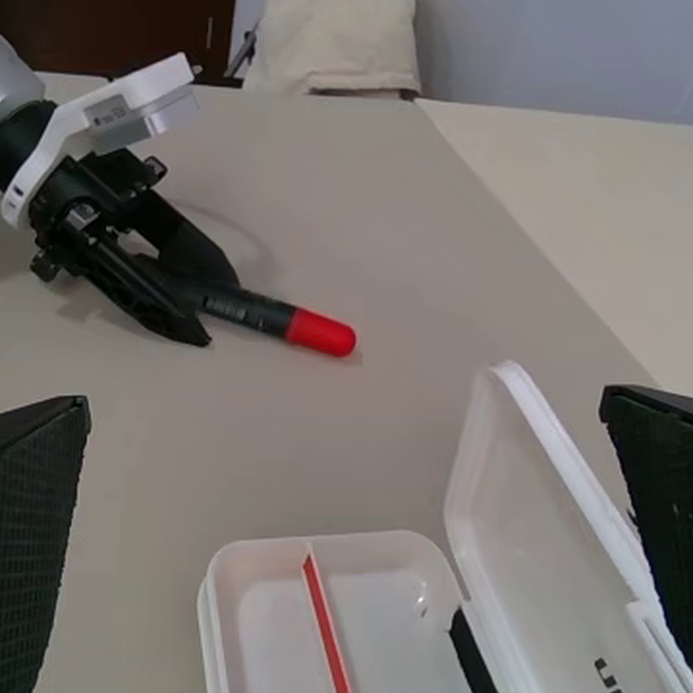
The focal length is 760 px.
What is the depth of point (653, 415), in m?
0.09
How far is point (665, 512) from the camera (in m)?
0.09
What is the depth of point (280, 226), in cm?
47.3
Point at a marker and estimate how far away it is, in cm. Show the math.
Pixel: (251, 309)
Edge pixels: (168, 283), (355, 345)
Size in the image = sqrt((355 - 168)**2 + (345 - 283)**2) = 197 px
True size ~ 9.8 cm
Depth = focal length * true size / size in the image = 760 * 9.8 / 197 = 37.8 cm
